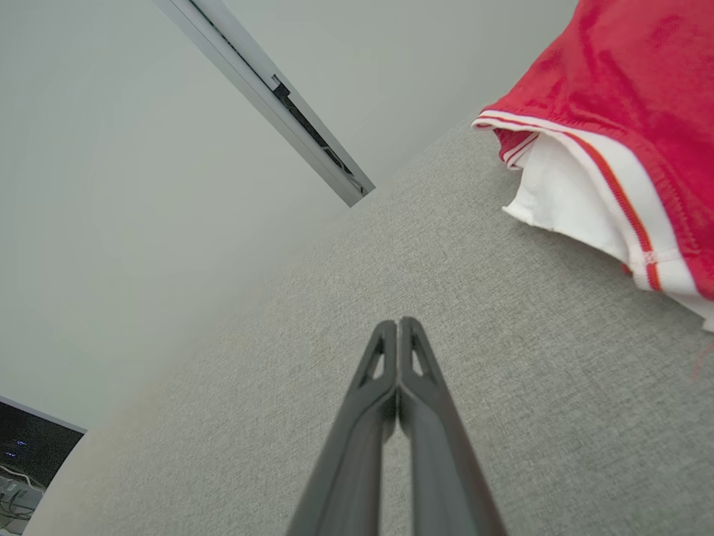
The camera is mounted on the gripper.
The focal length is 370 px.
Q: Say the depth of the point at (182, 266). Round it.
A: About 70cm
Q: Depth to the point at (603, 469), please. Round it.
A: About 11cm
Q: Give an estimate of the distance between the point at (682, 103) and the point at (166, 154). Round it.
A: About 62cm
